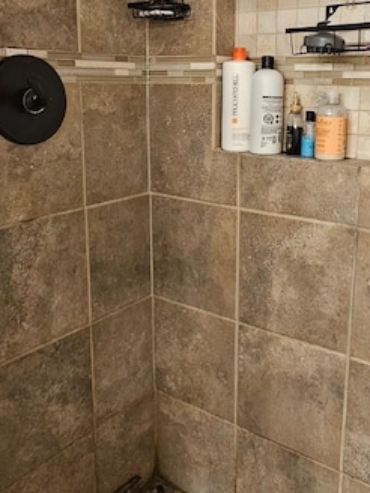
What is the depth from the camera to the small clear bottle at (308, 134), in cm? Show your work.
Edge pixels: (308, 110), (307, 158)
True size parallel to the image plane ≈ 10.9 cm
Apparent size = √((308 − 307)² + (158 − 110)²) = 48 px
Focal length ≈ 510 px
Distance from the camera = focal length × true size / apparent size = 510 × 10.9 / 48 = 115.8 cm
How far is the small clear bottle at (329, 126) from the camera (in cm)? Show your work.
Edge pixels: (333, 90), (330, 162)
True size parallel to the image plane ≈ 15.5 cm
Apparent size = √((333 − 330)² + (162 − 90)²) = 72 px
Distance from the camera = focal length × true size / apparent size = 510 × 15.5 / 72 = 109.8 cm
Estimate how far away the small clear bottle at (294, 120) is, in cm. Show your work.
Edge pixels: (297, 93), (291, 156)
True size parallel to the image plane ≈ 14.8 cm
Apparent size = √((297 − 291)² + (156 − 93)²) = 63 px
Distance from the camera = focal length × true size / apparent size = 510 × 14.8 / 63 = 119.8 cm
